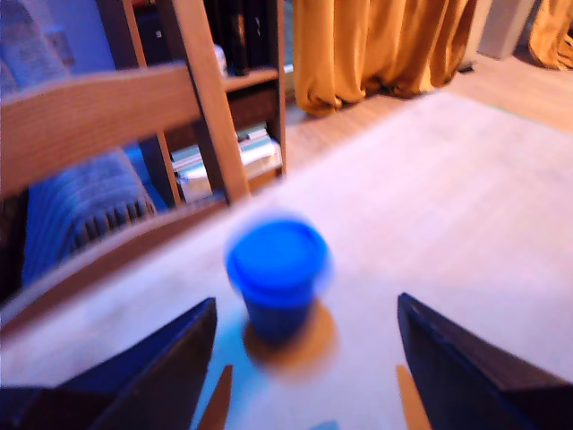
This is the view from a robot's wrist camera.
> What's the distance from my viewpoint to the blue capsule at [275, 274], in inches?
5.0 inches.
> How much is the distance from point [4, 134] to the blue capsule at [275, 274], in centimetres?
24.8 centimetres.
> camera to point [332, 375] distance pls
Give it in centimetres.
14.8 centimetres.
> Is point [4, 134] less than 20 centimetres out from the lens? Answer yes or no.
No.
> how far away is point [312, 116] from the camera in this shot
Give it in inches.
68.1 inches.
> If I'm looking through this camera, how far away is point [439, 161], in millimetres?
247 millimetres.
